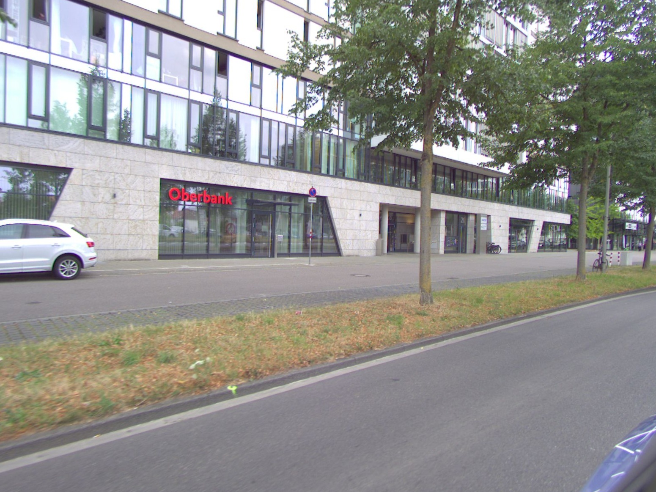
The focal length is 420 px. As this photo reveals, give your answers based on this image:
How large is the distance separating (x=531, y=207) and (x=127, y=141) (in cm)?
4076

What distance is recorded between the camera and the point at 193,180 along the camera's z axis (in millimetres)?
18925

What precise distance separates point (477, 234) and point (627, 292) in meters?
25.5

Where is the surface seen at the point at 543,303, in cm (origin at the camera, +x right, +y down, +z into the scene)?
(470, 120, 968)

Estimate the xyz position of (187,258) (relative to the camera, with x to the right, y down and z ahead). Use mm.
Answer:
(-6471, 556, 18806)

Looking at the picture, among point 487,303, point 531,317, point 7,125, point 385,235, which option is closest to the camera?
point 531,317

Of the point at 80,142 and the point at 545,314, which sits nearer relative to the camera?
the point at 545,314

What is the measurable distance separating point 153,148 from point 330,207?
36.3 ft

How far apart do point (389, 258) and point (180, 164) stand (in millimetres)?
12927

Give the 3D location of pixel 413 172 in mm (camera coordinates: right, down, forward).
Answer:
(7206, -6055, 36430)

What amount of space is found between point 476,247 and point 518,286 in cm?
2815

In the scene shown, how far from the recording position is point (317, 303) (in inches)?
335

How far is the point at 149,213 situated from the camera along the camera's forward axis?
17.5 metres

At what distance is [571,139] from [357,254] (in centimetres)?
1342

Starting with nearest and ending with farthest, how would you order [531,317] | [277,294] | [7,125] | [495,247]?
[531,317]
[277,294]
[7,125]
[495,247]

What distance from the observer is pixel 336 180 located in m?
25.3

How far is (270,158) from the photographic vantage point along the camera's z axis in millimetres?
22122

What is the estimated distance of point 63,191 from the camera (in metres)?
15.1

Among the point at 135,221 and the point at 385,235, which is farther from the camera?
the point at 385,235

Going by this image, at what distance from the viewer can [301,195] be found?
23637 millimetres

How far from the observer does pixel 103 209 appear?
16.2 meters

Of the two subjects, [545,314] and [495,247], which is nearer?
[545,314]

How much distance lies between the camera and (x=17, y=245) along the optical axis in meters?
10.4
